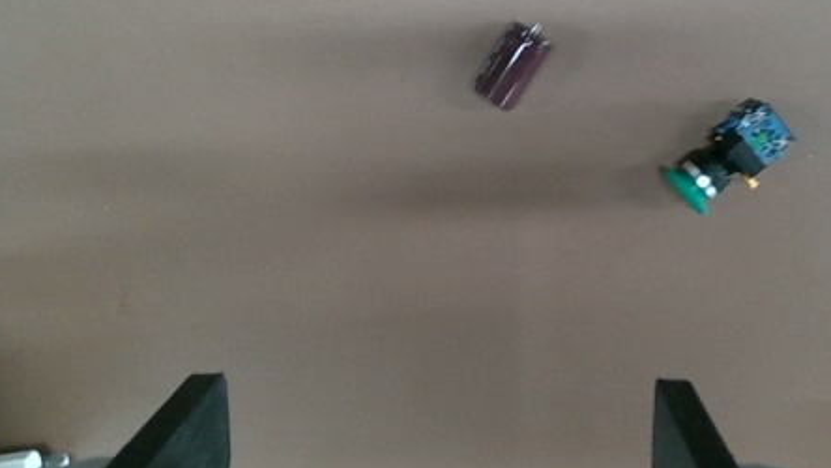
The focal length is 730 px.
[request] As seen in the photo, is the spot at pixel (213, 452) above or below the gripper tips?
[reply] below
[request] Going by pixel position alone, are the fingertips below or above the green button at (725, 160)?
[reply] below
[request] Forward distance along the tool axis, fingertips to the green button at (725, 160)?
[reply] 30.5 cm
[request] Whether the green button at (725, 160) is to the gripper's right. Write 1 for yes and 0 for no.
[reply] 1
